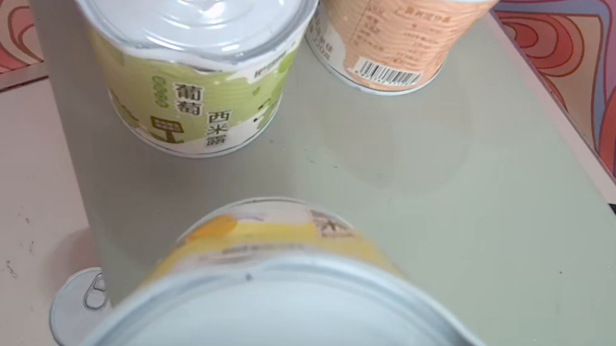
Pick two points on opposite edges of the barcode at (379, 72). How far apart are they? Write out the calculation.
True size ≈ 2.8 cm
Edges: (355, 66), (416, 82)
Size in the image = √((416 − 355)² + (82 − 66)²) = 63 px
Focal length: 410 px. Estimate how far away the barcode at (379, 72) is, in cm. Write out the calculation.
Depth = focal length × true size ÷ size in the image = 410 × 2.8 ÷ 63 = 18.2 cm
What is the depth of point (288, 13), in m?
0.122
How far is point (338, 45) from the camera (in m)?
0.175
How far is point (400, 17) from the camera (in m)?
0.145
